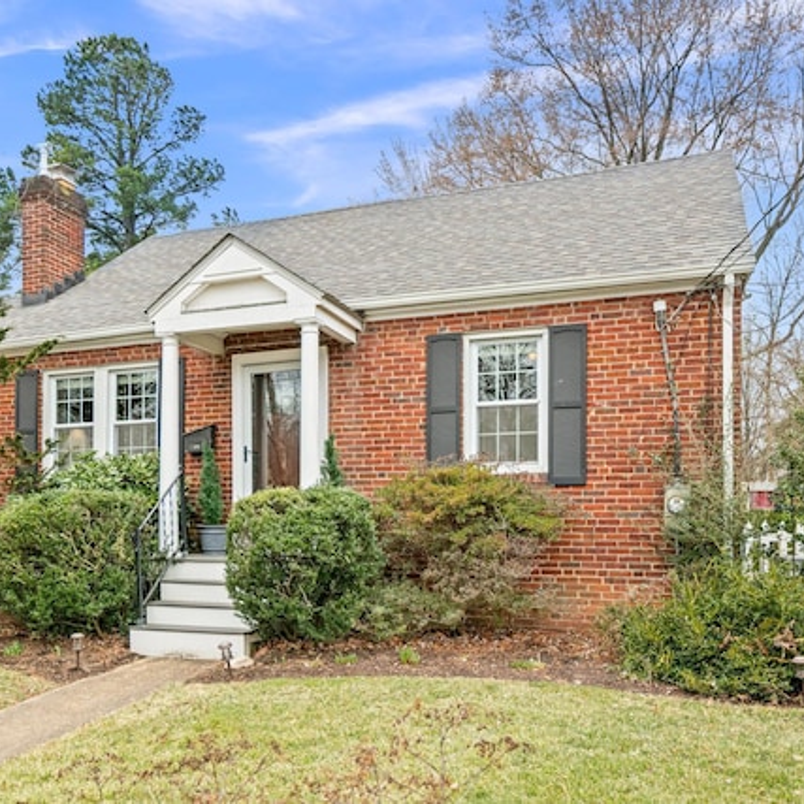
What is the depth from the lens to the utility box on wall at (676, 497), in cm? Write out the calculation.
Edge pixels: (677, 479), (673, 518)
Real span across the line of sight ≈ 36.1 cm
Apparent span = √((677 - 673)² + (518 - 479)²) = 39 px
Focal length ≈ 800 px
Depth = focal length × real span / apparent span = 800 × 36.1 / 39 = 740.5 cm
